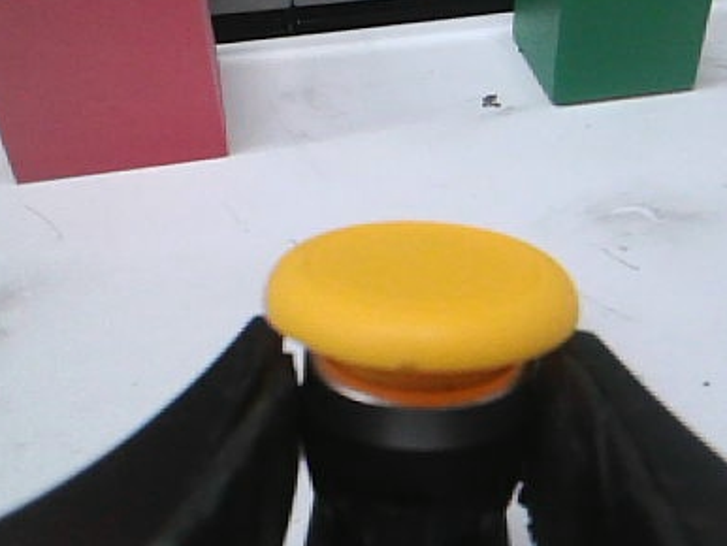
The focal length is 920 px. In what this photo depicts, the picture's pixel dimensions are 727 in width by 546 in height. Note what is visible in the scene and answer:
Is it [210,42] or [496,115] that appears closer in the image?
[210,42]

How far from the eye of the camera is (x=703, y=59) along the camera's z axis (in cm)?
30.5

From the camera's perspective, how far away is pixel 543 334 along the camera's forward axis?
0.106 metres

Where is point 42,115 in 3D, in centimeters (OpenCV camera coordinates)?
(-8.6, -4.3, 25.5)

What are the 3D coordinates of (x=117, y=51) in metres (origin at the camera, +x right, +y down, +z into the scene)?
(-0.065, -0.058, 0.245)

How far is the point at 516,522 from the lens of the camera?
18.6 cm

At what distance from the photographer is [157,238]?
25.0cm

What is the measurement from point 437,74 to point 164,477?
24.0 cm

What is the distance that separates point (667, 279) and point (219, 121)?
0.132 meters

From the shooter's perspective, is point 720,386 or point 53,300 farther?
point 53,300

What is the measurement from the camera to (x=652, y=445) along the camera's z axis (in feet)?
0.288

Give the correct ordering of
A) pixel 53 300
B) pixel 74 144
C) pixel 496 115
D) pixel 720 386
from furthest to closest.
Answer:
1. pixel 496 115
2. pixel 74 144
3. pixel 53 300
4. pixel 720 386

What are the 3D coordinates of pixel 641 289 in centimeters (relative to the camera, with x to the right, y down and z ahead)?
(6.9, 0.4, 22.7)

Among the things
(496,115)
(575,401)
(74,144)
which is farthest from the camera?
(496,115)

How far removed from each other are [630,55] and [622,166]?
3.9 centimetres

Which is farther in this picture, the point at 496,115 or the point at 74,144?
the point at 496,115

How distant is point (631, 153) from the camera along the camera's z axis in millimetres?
268

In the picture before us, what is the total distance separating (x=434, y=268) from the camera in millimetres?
115

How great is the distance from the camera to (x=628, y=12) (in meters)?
0.266

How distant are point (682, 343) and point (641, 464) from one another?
137 millimetres

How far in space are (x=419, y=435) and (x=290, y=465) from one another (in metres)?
0.018

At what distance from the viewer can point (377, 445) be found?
0.104m

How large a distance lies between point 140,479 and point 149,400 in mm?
130
